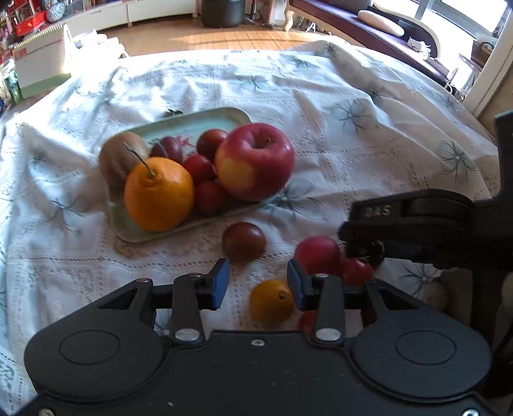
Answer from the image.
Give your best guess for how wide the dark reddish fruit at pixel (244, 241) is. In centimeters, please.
3.9 cm

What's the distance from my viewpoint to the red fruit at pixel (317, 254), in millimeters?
195 mm

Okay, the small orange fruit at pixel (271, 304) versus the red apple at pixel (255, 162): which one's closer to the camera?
the small orange fruit

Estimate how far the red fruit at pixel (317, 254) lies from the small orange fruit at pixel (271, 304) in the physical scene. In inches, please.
2.2 in

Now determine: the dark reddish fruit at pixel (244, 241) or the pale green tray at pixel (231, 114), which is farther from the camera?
the pale green tray

